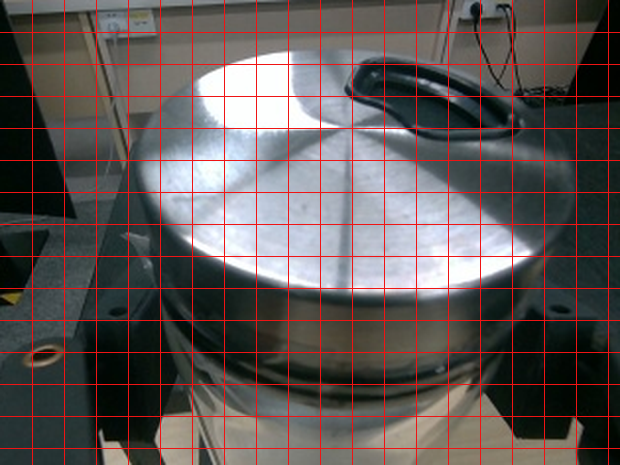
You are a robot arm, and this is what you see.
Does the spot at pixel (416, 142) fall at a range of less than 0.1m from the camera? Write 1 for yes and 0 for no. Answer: 1
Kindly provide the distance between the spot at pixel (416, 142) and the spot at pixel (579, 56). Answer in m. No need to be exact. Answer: Straight line: 2.19m.
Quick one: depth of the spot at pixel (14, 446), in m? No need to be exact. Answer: It's roughly 0.05m from the lens.
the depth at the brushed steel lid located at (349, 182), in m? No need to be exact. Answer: Close to 0.06m.
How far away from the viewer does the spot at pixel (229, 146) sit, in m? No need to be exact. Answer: Roughly 0.06m.
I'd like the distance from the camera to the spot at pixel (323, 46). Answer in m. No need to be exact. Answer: Estimated at 1.59m.
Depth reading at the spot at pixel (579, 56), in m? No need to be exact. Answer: It's 1.82m away.
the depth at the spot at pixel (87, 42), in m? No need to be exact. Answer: I'd estimate 1.39m.
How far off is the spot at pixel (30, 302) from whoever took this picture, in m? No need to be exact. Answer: It's about 1.23m away.
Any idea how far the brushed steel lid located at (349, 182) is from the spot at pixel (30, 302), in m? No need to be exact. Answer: approx 1.46m
